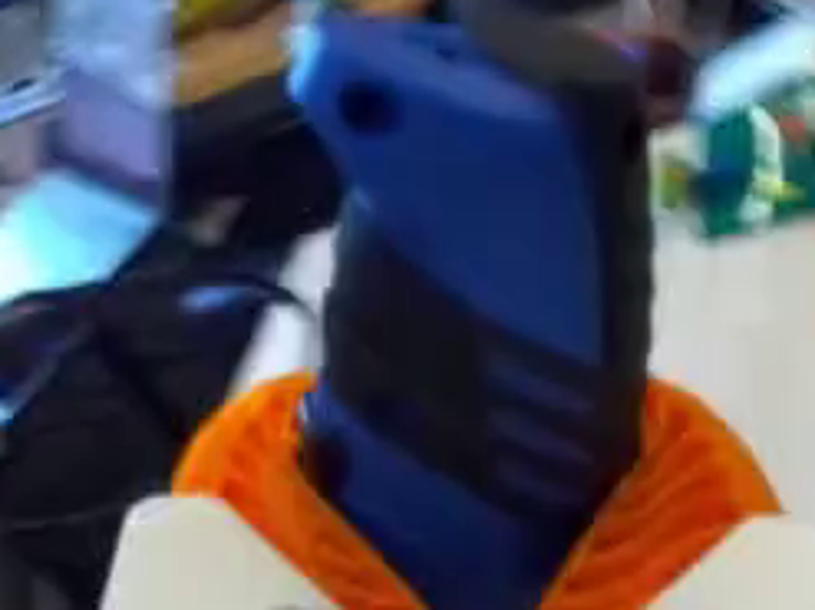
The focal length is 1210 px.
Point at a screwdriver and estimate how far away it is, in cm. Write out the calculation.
Pixel: (486, 275)
Edge pixels: (319, 387), (646, 378)
Size in pixels = √((646 - 319)² + (387 - 378)²) = 327 px
Real size ≈ 3.9 cm
Distance from the camera = focal length × real size / size in pixels = 1210 × 3.9 / 327 = 14.4 cm
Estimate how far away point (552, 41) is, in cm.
13.6
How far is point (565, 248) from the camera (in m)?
0.134
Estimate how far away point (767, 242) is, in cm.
72.5
